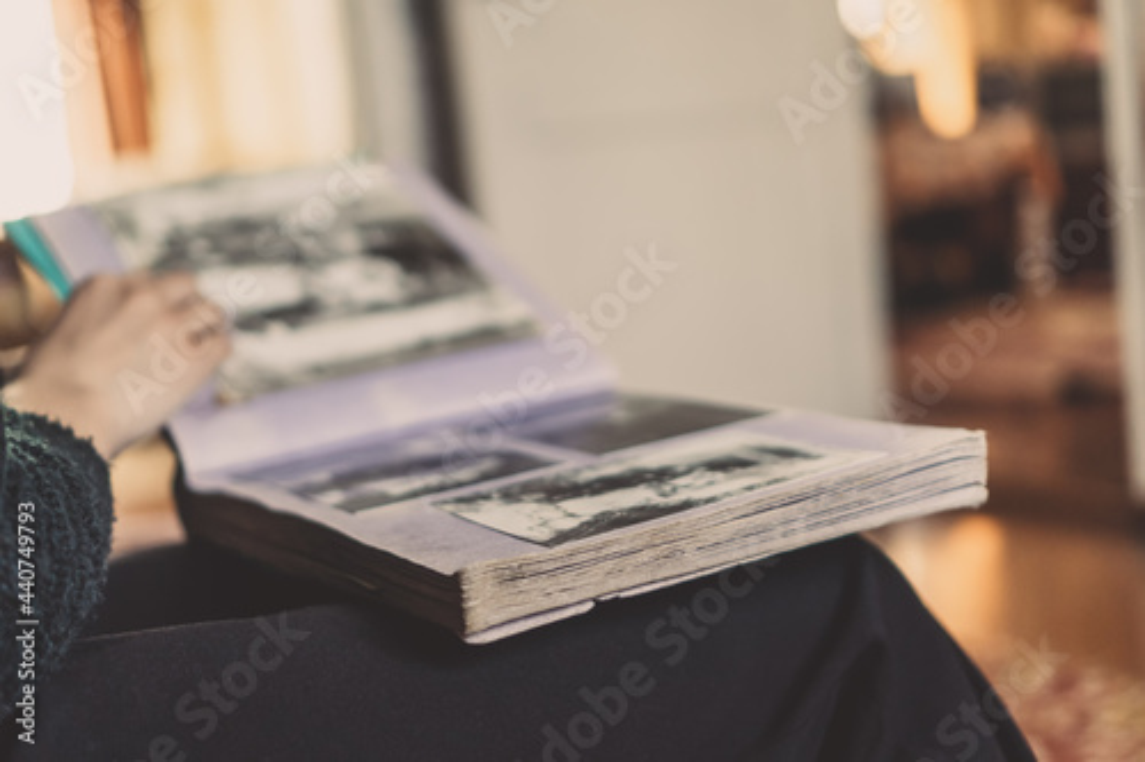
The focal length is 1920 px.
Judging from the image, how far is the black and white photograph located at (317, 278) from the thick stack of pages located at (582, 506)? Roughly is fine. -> about 347 mm
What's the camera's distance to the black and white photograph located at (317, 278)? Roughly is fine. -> about 1052 mm
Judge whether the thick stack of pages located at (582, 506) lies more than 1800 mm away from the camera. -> no
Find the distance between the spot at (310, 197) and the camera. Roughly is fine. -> about 1092 mm
